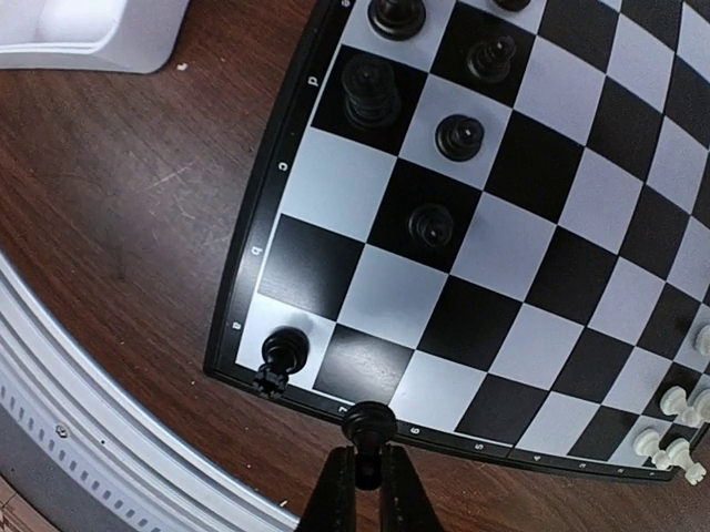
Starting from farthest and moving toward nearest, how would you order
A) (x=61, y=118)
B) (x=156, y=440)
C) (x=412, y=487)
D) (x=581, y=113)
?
(x=156, y=440) > (x=61, y=118) > (x=581, y=113) > (x=412, y=487)

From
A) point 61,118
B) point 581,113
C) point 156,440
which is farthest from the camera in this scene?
point 156,440

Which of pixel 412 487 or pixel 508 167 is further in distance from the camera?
pixel 508 167

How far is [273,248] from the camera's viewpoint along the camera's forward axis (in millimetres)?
132

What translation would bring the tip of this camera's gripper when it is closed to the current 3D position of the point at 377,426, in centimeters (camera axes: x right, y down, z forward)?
(0.3, -1.1, 0.2)

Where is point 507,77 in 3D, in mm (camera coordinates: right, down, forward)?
(51, -65, 113)

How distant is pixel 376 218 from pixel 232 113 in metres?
0.073

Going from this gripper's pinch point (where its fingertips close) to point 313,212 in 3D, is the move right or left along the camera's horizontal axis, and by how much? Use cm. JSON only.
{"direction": "left", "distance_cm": 1.8}

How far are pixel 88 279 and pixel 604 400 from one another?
25.7 centimetres

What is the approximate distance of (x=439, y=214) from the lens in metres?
0.119

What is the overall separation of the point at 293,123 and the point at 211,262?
0.227 feet

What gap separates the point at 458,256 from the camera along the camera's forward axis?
5.08 inches

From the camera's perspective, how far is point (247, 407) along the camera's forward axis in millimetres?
168

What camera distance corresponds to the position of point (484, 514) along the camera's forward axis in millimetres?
180

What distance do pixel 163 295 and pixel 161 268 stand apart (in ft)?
0.041

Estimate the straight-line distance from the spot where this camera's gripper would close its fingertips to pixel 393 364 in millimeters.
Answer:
52

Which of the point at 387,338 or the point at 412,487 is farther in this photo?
the point at 387,338

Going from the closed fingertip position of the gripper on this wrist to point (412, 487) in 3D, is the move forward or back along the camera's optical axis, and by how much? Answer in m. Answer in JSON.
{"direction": "back", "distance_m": 0.022}

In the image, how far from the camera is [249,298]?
0.137m

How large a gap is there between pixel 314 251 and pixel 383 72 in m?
0.068

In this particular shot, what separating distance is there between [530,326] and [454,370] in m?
0.034

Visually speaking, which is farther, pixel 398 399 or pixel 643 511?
pixel 643 511

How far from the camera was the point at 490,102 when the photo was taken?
11.6cm

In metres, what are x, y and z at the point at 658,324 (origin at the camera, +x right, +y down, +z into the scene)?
(0.133, 0.027, 0.130)

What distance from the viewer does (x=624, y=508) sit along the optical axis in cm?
17.9

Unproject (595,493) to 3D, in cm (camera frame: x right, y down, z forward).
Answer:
(14.9, 14.6, 17.5)

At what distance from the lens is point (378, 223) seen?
5.03 inches
